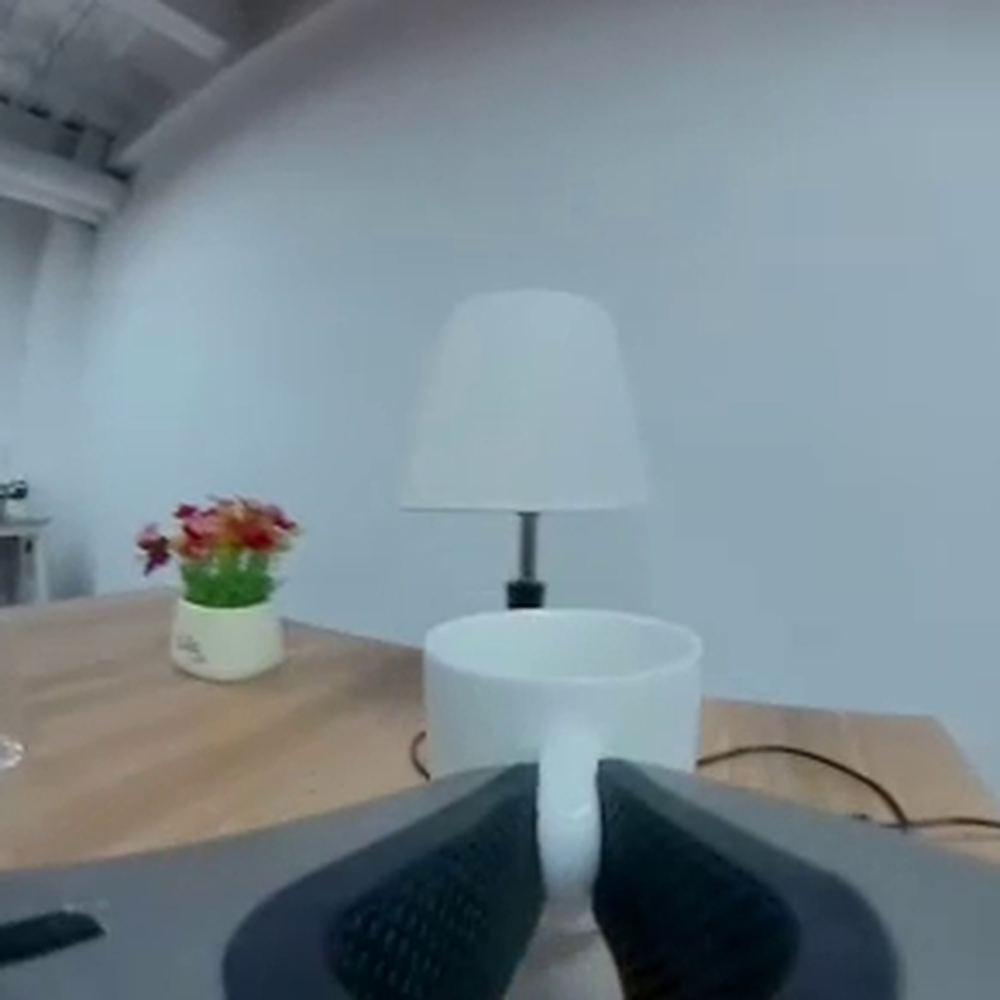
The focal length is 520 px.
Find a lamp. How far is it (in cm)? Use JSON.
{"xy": [527, 417], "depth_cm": 34.7}
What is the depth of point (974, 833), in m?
0.265
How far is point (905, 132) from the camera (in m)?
0.523
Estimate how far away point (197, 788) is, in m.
0.283
